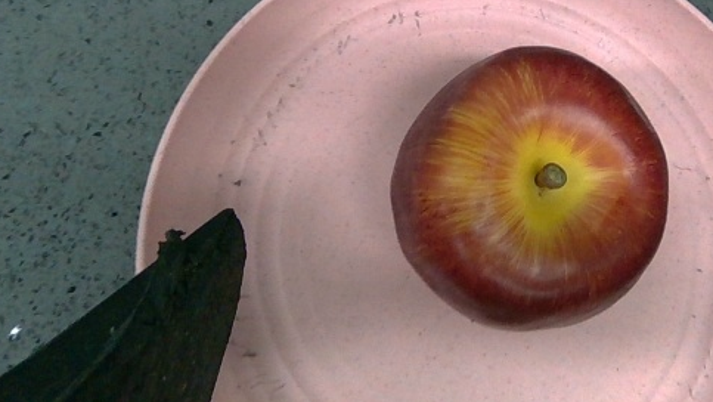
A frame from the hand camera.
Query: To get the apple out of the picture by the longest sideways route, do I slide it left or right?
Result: left
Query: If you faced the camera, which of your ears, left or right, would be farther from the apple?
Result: right
